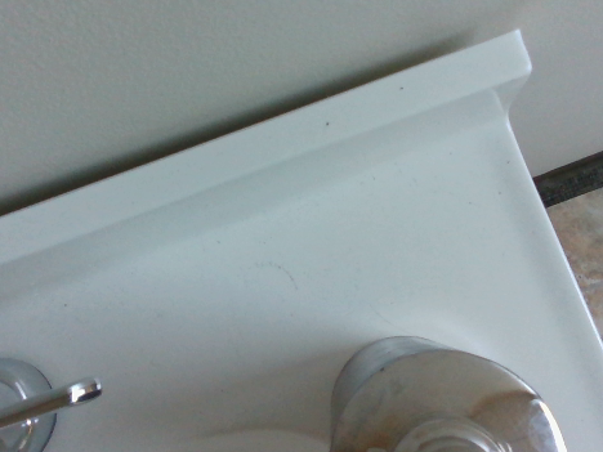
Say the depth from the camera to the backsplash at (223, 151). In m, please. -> Approximately 0.324 m.
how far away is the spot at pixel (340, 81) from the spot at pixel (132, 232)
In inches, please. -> Approximately 4.4 in.
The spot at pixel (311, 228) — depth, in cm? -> Approximately 37.0 cm.
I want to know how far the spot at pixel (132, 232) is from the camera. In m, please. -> Approximately 0.341 m.
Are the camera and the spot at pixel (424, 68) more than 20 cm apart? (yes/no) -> Yes.
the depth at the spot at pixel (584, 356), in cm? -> Approximately 37.0 cm.
